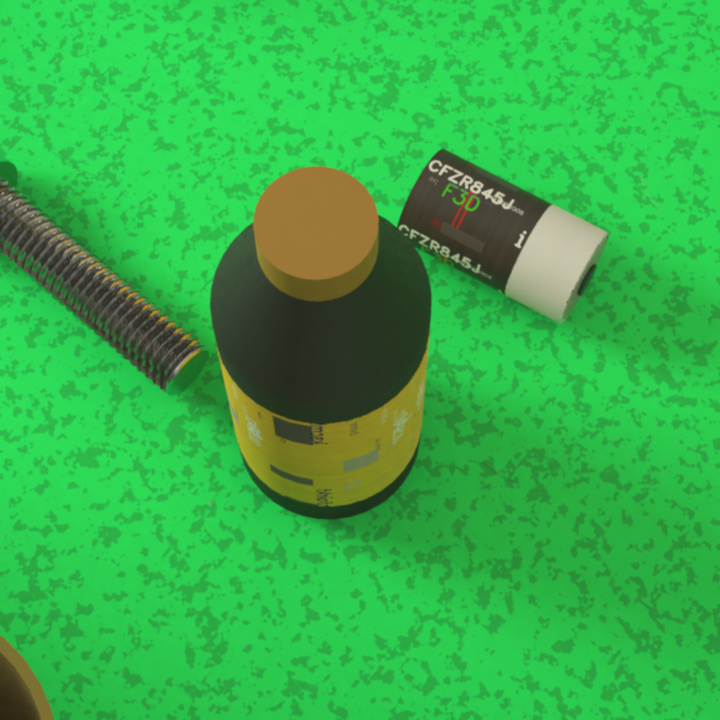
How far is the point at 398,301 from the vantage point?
1.463 feet

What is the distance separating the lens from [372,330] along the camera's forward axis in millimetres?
442

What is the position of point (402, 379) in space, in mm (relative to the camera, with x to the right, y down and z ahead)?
(11, 5, 463)

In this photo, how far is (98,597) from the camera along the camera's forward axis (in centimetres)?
54.4

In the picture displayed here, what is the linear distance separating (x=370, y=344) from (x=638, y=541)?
0.149 m

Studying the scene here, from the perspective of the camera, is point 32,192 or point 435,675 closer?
point 435,675

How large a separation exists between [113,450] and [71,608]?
5.2 cm

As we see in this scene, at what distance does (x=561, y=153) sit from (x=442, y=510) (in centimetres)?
13.3

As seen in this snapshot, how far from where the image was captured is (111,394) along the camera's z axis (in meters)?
0.568

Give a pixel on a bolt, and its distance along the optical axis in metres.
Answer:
[95, 291], 0.555 metres

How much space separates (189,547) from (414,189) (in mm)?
134

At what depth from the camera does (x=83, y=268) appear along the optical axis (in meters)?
0.559

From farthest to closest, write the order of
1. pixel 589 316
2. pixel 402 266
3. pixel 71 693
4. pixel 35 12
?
pixel 35 12
pixel 589 316
pixel 71 693
pixel 402 266

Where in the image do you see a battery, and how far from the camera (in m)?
(502, 235), 0.553 m

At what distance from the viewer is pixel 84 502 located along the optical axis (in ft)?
1.821

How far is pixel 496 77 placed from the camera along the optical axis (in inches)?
24.01

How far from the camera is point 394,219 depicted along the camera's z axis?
590mm

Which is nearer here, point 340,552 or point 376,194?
point 340,552

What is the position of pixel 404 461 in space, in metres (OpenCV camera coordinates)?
(0.014, 0.031, 0.534)
